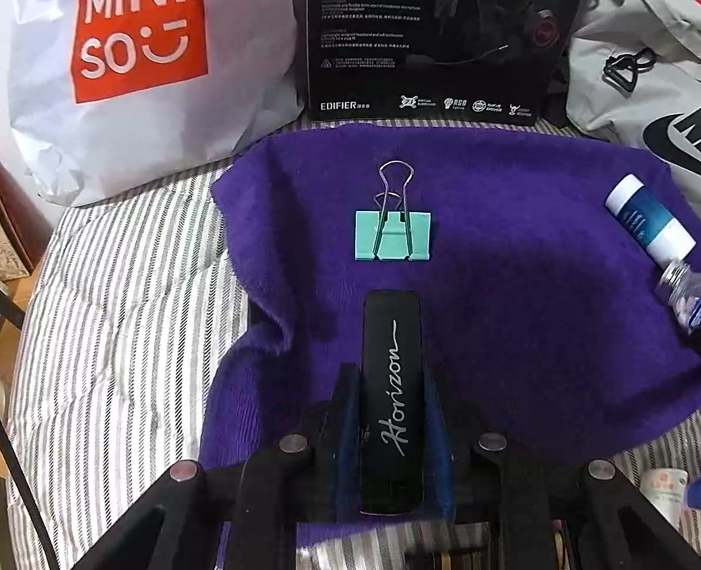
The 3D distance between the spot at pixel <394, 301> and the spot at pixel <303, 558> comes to 4.8 inches.
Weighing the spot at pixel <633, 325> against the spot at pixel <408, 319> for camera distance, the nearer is the spot at pixel <408, 319>.
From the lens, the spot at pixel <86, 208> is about 9.3 inches away.
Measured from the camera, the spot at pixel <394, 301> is 5.2 inches away.
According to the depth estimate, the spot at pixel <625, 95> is 8.4 inches from the camera.
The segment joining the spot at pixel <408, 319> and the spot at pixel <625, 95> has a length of 11.5 inches.
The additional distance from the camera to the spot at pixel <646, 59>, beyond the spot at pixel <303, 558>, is 2.4 inches.
